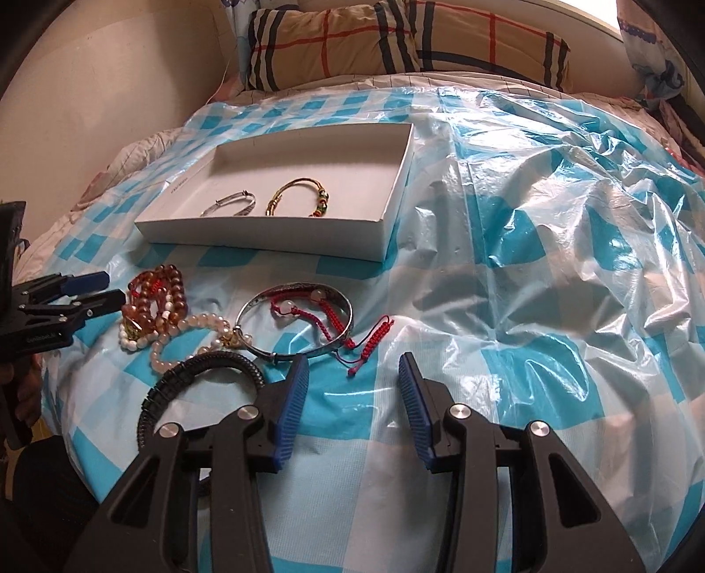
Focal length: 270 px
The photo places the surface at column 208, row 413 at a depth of 107 millimetres.
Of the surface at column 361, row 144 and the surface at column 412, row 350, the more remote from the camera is the surface at column 361, row 144.
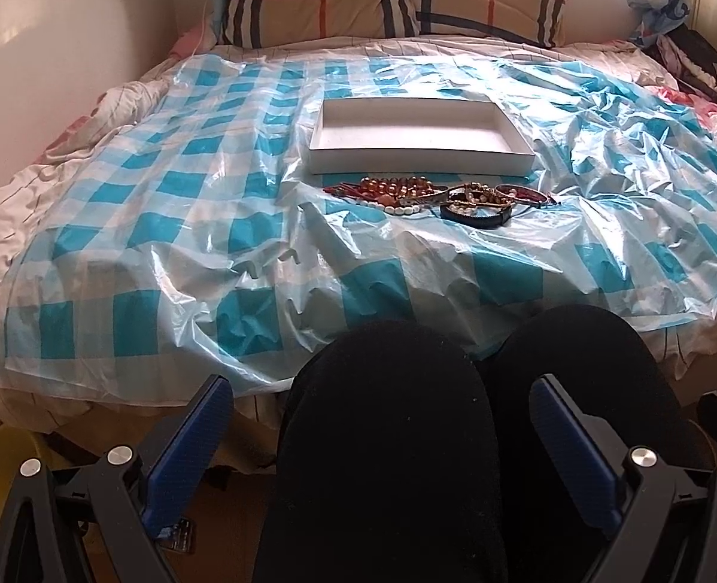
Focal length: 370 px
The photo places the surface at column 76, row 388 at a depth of 267 millimetres.
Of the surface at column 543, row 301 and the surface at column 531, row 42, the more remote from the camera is the surface at column 531, row 42.
